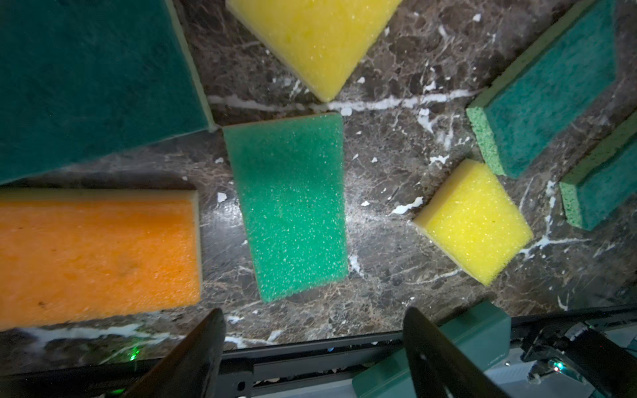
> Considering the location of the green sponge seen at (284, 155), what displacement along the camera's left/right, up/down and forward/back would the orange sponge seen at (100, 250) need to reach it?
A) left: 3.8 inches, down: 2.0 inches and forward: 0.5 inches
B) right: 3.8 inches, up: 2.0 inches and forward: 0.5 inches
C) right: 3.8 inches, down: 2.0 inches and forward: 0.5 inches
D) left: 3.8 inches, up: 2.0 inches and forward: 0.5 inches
B
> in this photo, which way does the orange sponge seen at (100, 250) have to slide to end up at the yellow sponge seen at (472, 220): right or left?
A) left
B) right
B
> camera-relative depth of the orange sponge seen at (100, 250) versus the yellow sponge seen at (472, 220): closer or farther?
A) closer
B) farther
A
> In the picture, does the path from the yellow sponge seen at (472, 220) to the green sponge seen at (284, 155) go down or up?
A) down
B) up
B
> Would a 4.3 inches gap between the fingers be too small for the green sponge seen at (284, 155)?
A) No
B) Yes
A
